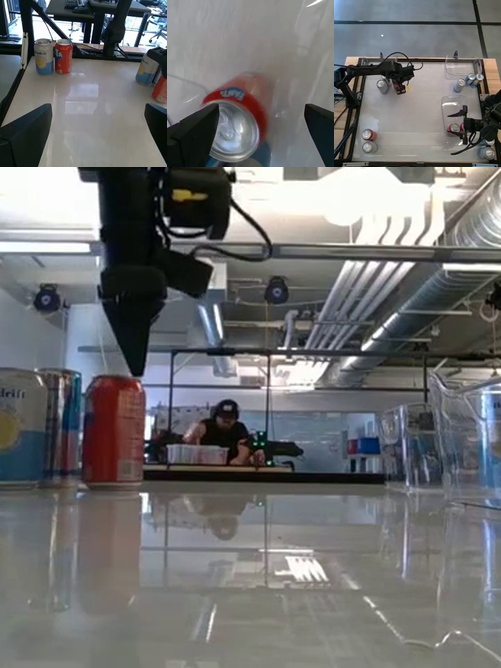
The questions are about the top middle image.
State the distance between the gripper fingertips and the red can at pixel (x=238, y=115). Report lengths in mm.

20 mm

